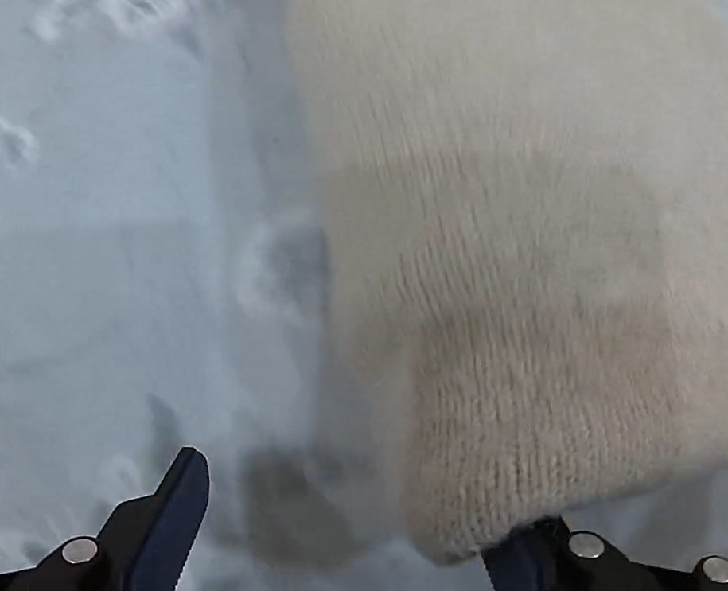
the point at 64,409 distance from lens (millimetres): 132
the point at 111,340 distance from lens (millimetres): 143
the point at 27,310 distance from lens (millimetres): 143
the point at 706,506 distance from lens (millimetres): 142
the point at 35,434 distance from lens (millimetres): 127
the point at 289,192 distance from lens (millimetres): 172
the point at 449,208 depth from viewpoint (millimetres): 95
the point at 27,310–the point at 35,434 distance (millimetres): 45
